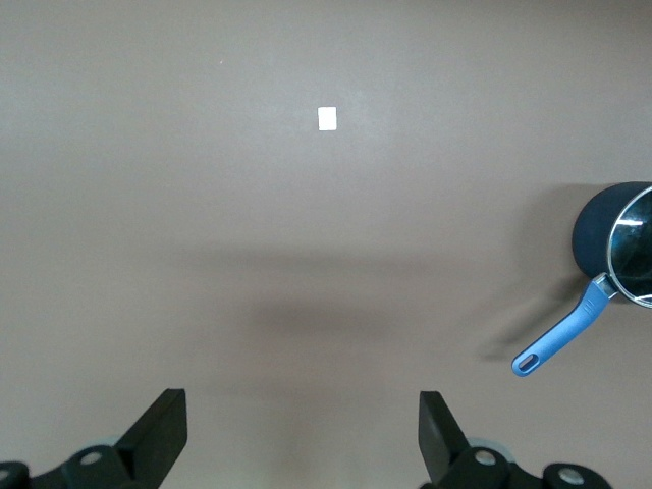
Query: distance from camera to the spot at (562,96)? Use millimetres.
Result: 536 mm
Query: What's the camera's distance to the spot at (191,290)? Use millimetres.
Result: 596 mm
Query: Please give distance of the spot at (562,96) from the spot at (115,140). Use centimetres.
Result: 62.1 cm
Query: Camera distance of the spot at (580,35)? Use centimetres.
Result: 52.0 cm
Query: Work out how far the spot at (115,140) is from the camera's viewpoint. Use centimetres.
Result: 54.7 cm
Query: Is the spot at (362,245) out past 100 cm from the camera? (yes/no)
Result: No
